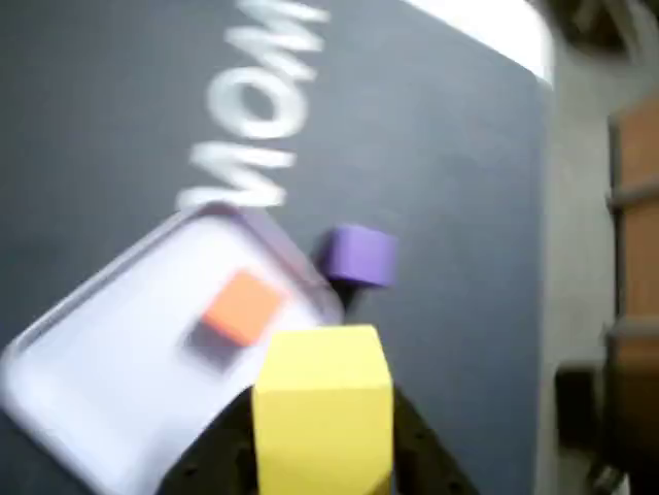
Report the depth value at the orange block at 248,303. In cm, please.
The orange block at 248,303 sits about 13.8 cm away.
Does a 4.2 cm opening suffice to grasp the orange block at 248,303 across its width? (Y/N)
Y
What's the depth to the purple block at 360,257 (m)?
The depth is 0.159 m.
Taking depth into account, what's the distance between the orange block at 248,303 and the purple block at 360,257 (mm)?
It comes to 53 mm.
